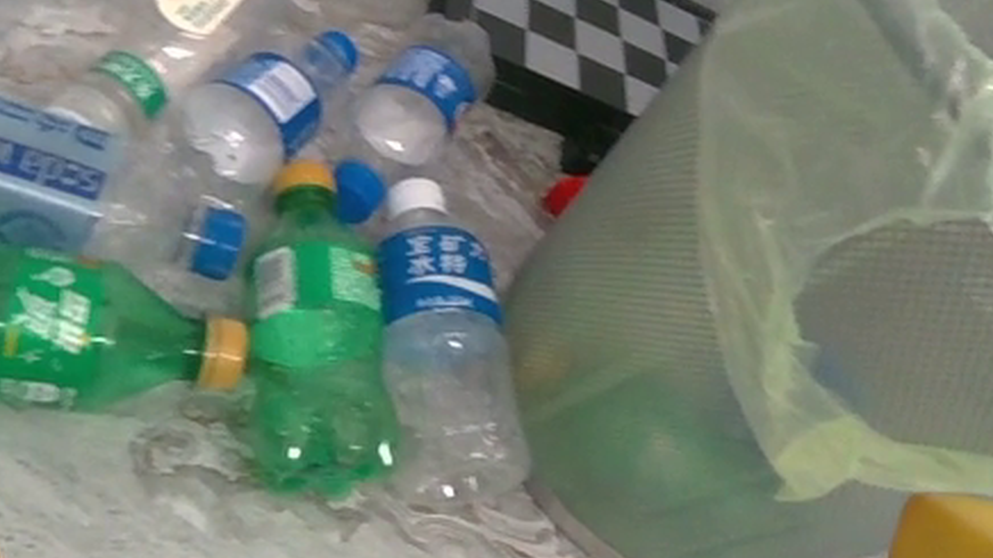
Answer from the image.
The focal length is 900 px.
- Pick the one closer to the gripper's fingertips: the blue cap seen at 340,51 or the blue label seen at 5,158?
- The blue label
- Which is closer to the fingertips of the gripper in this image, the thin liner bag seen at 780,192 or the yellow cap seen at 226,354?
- The thin liner bag
